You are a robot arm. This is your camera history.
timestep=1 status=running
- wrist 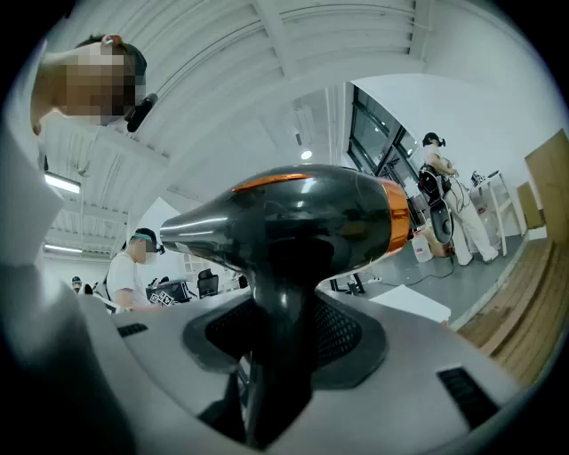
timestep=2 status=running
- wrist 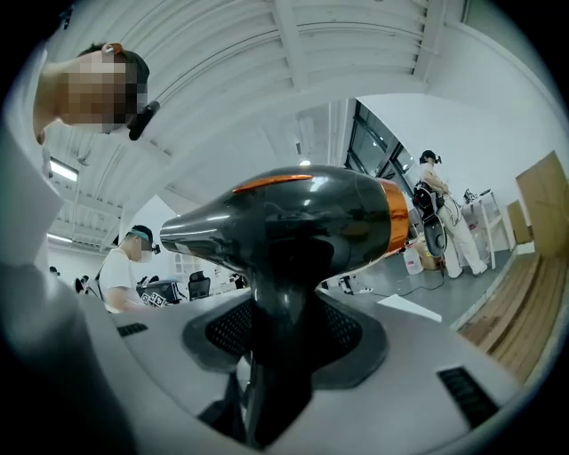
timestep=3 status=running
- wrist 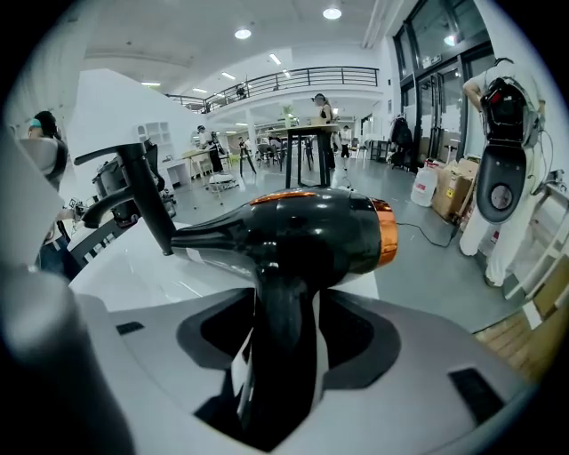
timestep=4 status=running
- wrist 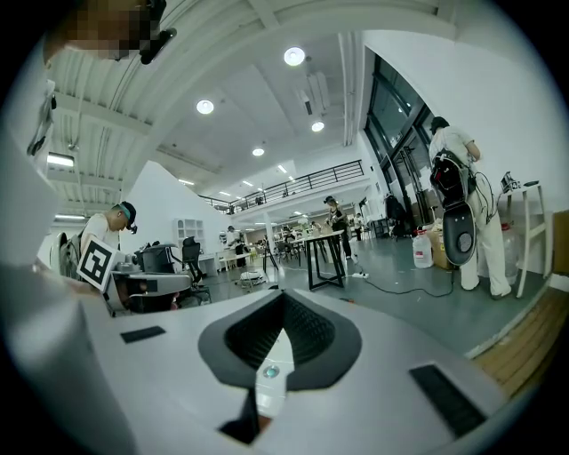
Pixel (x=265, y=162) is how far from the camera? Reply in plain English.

The depth is 7.23 meters.

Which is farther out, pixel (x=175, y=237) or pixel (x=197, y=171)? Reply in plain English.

My answer is pixel (x=197, y=171).

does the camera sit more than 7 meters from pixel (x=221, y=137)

No.

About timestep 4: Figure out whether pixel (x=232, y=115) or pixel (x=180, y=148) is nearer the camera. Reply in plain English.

Pixel (x=232, y=115), it seems.

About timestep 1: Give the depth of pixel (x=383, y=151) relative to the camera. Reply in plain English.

Somewhere near 3.03 meters.

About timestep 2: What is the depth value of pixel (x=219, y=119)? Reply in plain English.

It's about 1.18 meters away.

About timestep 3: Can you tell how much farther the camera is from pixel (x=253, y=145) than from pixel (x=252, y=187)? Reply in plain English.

About 2.90 meters further away.

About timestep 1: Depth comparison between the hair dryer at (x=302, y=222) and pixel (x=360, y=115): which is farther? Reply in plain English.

Pixel (x=360, y=115) lies farther out.

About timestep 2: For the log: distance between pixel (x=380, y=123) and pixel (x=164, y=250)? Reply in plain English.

Around 6.76 meters.

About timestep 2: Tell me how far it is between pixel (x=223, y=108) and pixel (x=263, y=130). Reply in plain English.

It comes to 4.04 meters.

